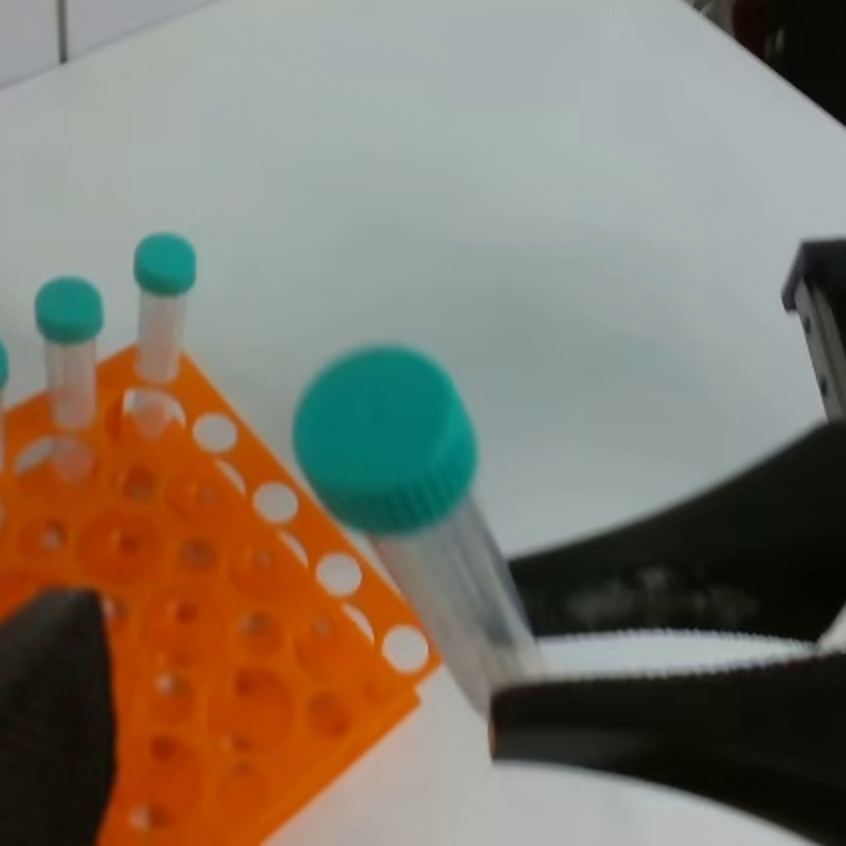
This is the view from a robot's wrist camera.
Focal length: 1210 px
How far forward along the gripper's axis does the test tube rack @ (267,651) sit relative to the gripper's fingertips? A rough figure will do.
24 cm

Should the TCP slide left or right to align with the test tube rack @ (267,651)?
left

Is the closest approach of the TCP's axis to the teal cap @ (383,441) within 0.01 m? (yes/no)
no

